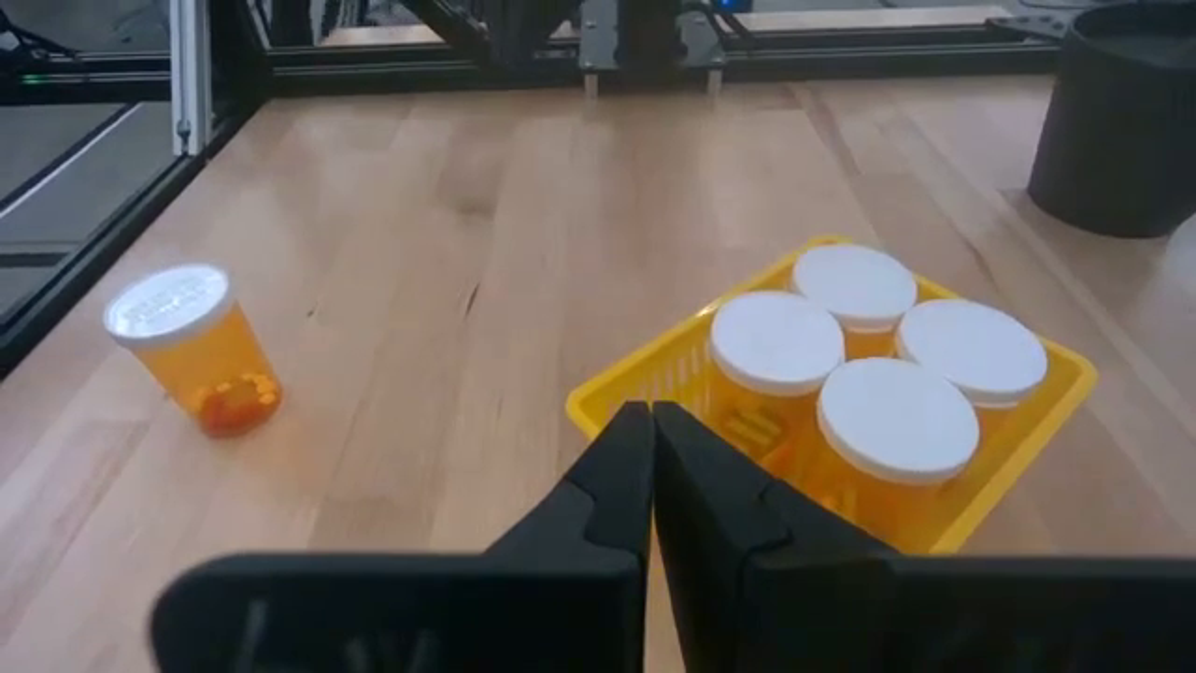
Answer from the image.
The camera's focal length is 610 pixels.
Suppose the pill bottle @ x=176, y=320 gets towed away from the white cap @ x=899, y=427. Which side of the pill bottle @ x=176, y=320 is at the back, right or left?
Right
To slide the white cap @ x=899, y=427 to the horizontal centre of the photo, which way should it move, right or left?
Left
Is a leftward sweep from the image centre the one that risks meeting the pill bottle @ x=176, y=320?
Yes
